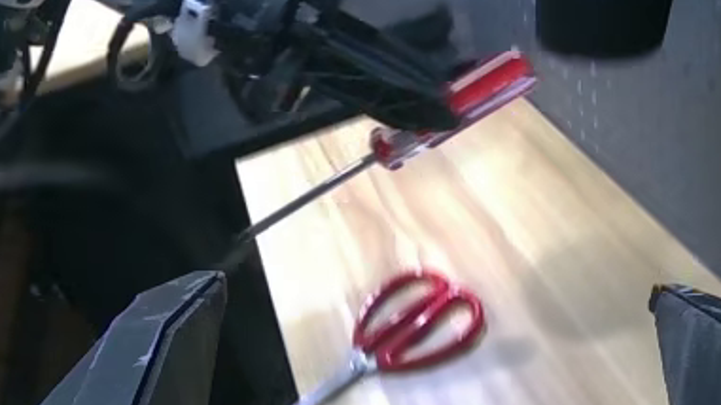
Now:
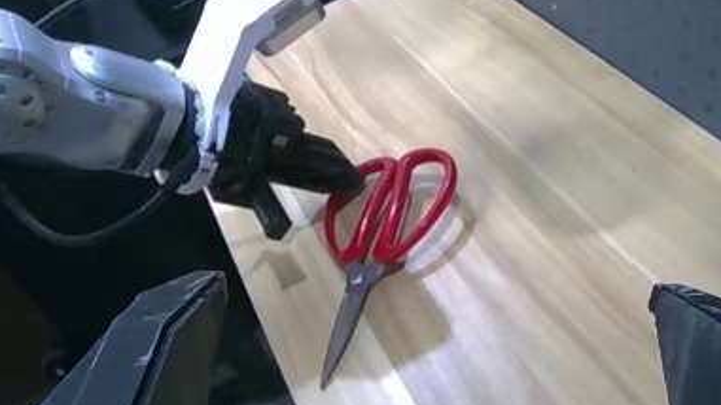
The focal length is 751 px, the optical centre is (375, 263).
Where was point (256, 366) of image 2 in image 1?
out of view
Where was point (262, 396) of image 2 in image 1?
out of view
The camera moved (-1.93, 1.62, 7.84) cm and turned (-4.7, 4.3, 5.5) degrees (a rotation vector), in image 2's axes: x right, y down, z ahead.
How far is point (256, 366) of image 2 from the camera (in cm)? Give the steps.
In image 1: out of view, so can't triangulate
Estimated depth ≈ 107.2 cm
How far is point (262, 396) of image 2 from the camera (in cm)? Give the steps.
In image 1: out of view, so can't triangulate
Estimated depth ≈ 111.7 cm
